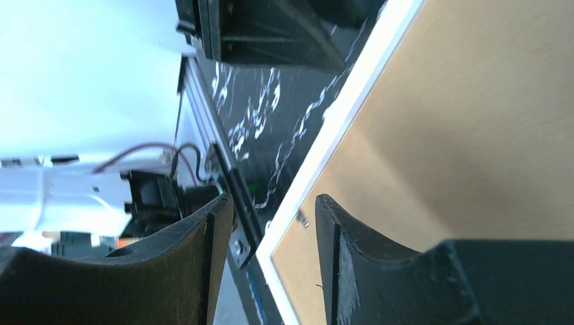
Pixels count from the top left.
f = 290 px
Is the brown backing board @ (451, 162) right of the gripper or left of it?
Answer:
right
